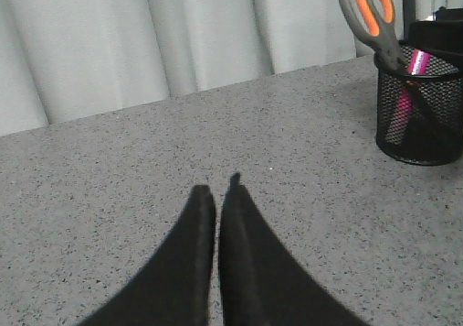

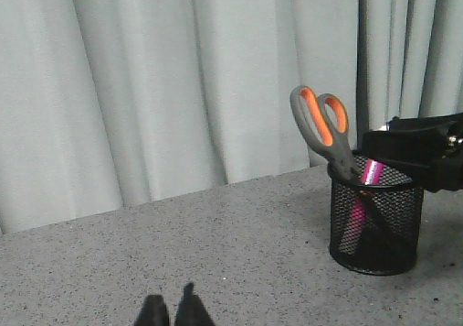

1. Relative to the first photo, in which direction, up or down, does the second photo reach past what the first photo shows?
up
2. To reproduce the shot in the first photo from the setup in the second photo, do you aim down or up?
down
